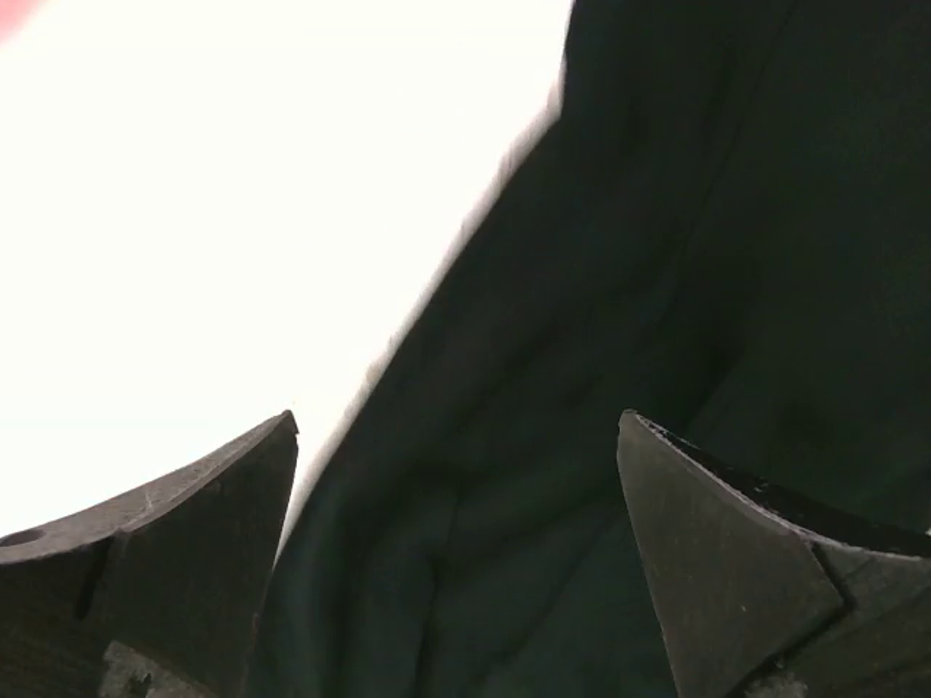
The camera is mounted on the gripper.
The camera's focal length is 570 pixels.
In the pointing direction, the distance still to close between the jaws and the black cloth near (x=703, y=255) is 108 millimetres.
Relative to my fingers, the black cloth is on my right.
